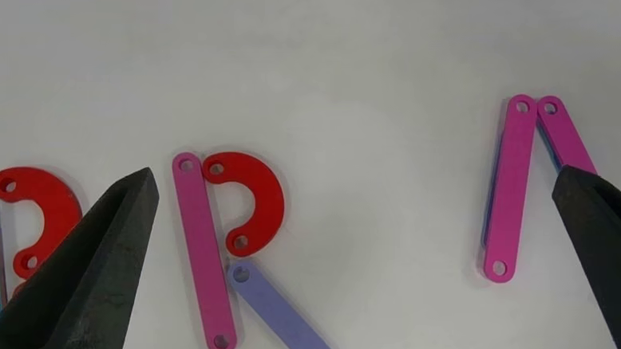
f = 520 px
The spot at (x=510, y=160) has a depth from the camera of 34.3 cm.
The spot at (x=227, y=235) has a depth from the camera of 33.1 cm.
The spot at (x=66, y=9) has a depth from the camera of 37.9 cm.
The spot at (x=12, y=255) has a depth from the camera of 31.7 cm.
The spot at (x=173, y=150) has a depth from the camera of 34.6 cm.
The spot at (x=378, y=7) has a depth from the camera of 39.1 cm.
